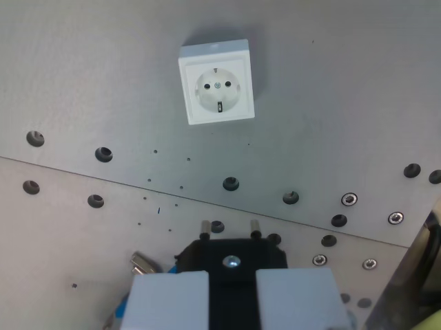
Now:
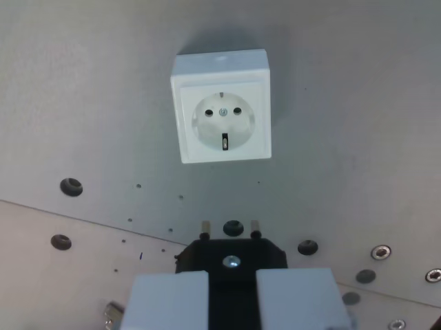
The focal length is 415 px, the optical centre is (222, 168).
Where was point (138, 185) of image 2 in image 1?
[155, 151]
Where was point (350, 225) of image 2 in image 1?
[322, 176]
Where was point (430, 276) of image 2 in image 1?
[392, 219]
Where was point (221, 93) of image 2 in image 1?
[215, 68]
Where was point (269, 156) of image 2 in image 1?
[253, 116]
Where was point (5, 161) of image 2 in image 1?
[52, 135]
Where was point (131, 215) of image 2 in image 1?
[150, 176]
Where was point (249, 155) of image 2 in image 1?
[238, 115]
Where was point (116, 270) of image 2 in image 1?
[139, 224]
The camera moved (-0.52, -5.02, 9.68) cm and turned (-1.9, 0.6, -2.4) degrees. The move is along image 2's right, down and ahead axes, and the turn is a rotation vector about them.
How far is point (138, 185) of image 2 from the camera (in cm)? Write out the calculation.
In image 1: (155, 151)
Lens distortion: small
Corrected for the turn = (155, 151) rotated by (1.9, -0.6, 2.4) degrees = (151, 134)
Disparity in y = 134 - 185 = -51 px
Pixels from centre = 134 - 168 = -34 px
Depth = (focal length * move down - pixels from centre * move ahead) / disparity = (415 * (-5.02) - (-34) * 9.68) / (-51) = (-2083.3 - (-329.12)) / (-51) = -1754.18 / (-51) = 34.4 cm
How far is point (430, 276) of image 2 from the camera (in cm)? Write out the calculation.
In image 1: (392, 219)
Lens distortion: small
Corrected for the turn = (392, 219) rotated by (1.9, -0.6, 2.4) degrees = (384, 212)
Disparity in y = 212 - 276 = -64 px
Pixels from centre = 212 - 168 = 44 px
Depth = (focal length * move down - pixels from centre * move ahead) / disparity = (415 * (-5.02) - 44 * 9.68) / (-64) = (-2083.3 - 425.92) / (-64) = -2509.22 / (-64) = 39.2 cm
